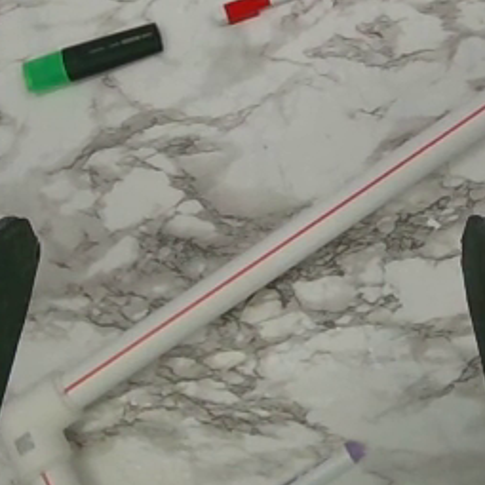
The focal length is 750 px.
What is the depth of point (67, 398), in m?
0.449
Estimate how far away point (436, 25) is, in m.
0.530
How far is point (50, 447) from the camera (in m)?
0.440
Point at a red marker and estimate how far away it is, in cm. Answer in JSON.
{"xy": [252, 6], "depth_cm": 54.9}
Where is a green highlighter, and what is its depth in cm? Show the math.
Pixel: (50, 73)
Endpoints: (26, 80), (161, 34)
Span in pixels = sqrt((161 - 26)^2 + (80 - 34)^2) = 143 px
True span ≈ 10.5 cm
Depth = focal length * true span / span in pixels = 750 * 10.5 / 143 = 55.1 cm
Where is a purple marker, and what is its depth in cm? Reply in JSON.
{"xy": [345, 459], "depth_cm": 44.1}
